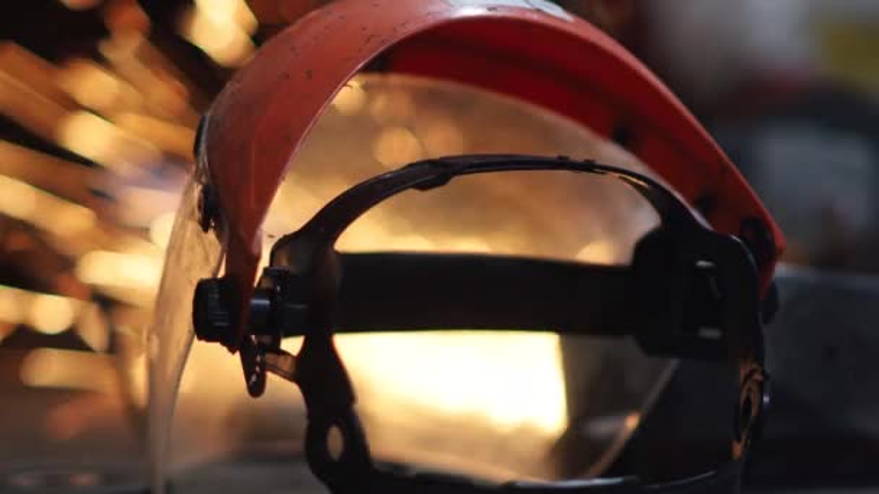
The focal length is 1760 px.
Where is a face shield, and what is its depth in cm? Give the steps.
Position in the image: (444, 223)
Edge pixels: (175, 223), (670, 361)
Apparent span = √((670 − 175)² + (361 − 223)²) = 514 px
Actual span ≈ 26.8 cm
Distance = focal length × actual span ÷ apparent span = 1760 × 26.8 ÷ 514 = 91.8 cm
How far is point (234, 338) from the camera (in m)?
0.67
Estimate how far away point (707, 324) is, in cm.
82.0
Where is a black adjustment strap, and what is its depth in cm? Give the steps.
Position in the image: (479, 293)
Edge pixels: (340, 291), (623, 299)
Apparent span = √((623 − 340)² + (299 − 291)²) = 283 px
Actual span ≈ 13.4 cm
Distance = focal length × actual span ÷ apparent span = 1760 × 13.4 ÷ 283 = 83.3 cm
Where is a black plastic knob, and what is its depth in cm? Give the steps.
Position in the image: (214, 309)
Edge pixels: (214, 341), (216, 278)
Apparent span = √((216 − 214)² + (341 − 278)²) = 63 px
Actual span ≈ 2.4 cm
Distance = focal length × actual span ÷ apparent span = 1760 × 2.4 ÷ 63 = 67.0 cm
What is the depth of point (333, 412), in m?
0.73
